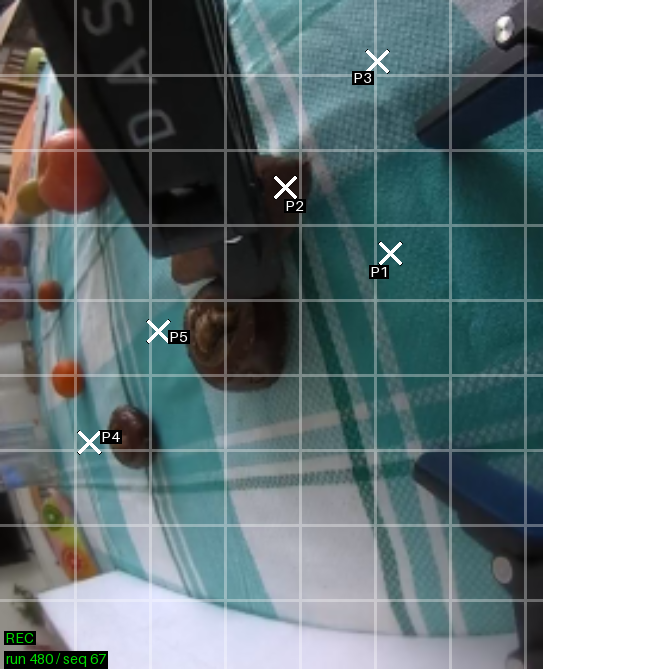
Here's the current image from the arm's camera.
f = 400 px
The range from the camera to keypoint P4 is 13.0in.
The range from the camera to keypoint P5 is 8.5in.
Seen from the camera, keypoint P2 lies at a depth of 4.5in.
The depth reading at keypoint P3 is 4.3in.
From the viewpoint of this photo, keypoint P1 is 4.6in away.
